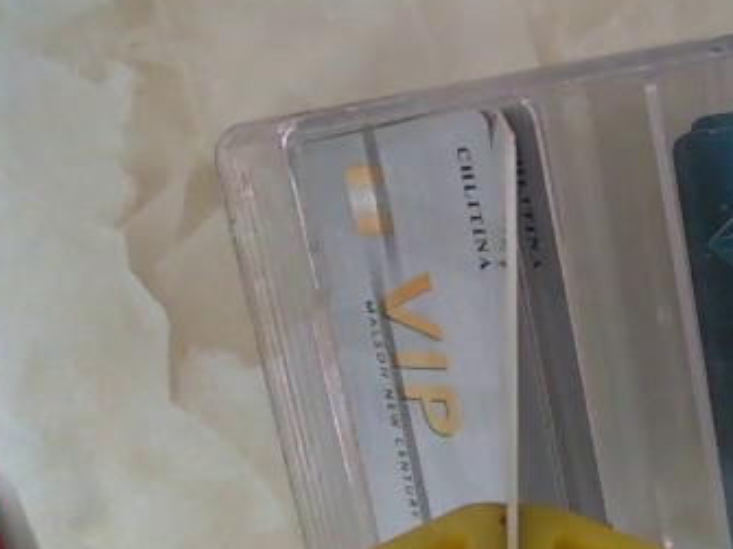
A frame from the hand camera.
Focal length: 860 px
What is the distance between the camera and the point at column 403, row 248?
5.2 in

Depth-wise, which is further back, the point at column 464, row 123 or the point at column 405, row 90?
the point at column 405, row 90

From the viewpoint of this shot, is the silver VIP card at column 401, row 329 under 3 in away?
nope

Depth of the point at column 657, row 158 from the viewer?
6.2 in

